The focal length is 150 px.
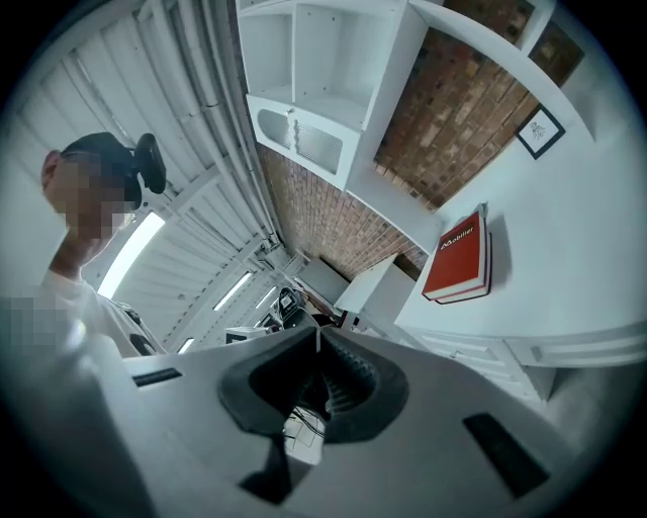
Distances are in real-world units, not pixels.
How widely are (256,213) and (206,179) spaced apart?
0.910 m

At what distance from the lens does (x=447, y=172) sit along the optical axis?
0.549 metres

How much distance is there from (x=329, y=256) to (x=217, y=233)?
196.6 cm

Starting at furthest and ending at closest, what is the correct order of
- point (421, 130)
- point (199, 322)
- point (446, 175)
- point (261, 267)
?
point (261, 267) → point (199, 322) → point (446, 175) → point (421, 130)

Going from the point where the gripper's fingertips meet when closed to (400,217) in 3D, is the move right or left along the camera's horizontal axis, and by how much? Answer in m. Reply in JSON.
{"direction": "right", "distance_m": 0.383}

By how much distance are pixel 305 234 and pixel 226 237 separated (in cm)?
151.3

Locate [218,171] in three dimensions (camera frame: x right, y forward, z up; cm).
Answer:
(-120.3, 147.6, 99.0)

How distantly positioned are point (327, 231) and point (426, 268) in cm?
143.2

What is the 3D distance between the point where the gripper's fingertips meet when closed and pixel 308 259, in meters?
3.400

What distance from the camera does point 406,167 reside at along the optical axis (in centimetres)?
67.9

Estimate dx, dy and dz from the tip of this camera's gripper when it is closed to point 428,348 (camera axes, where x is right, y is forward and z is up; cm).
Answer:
(45.1, 39.8, -33.3)

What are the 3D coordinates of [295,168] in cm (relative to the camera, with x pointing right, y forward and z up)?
(-24.1, 132.6, 82.4)

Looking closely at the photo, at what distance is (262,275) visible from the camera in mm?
5119

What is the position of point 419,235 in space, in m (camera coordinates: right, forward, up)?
(0.459, 0.646, 0.096)

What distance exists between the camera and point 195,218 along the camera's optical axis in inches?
68.80

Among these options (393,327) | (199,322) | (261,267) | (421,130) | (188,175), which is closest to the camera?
(421,130)

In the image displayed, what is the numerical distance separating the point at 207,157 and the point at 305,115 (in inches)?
65.43

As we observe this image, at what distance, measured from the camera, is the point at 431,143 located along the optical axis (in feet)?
1.652

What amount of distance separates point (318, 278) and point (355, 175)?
2199 mm

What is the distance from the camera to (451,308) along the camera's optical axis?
0.329 m

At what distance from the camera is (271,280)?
525.4 centimetres

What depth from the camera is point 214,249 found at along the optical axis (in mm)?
2501

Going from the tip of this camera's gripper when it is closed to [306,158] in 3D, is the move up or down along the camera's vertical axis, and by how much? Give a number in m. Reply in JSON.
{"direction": "up", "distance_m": 0.527}

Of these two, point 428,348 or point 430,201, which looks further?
point 430,201

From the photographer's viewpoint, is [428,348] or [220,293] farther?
[220,293]

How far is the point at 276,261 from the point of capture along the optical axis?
14.876 feet

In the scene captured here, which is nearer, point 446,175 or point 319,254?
point 446,175
